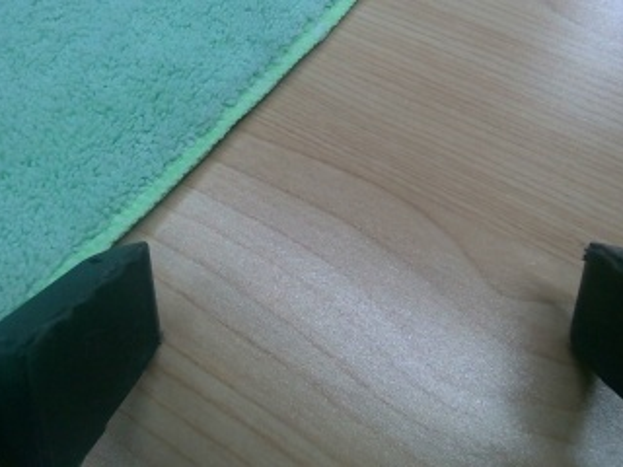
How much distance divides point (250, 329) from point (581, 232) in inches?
3.41

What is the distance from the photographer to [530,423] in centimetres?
8.7

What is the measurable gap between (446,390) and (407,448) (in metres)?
0.01

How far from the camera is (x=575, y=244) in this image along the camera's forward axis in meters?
0.10

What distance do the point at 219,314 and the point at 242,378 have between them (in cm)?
1.6

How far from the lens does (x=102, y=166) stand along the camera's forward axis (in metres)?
0.12

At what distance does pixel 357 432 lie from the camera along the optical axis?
0.09m

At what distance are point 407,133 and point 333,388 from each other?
73mm

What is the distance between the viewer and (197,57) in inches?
5.33

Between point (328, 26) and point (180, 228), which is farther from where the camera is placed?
point (328, 26)

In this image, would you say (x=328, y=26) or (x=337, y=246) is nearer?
(x=337, y=246)

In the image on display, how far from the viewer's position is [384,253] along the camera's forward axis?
4.13 inches

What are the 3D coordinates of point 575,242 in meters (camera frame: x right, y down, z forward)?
(0.067, 0.002, 0.105)

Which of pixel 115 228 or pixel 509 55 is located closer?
pixel 115 228

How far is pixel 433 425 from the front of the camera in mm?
88

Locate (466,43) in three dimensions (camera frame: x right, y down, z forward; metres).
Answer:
(0.051, -0.062, 0.136)

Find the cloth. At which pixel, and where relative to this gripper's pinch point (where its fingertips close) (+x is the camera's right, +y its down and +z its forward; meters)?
(61, 125), offset (-0.086, -0.038, 0.013)

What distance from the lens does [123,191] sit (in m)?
0.11
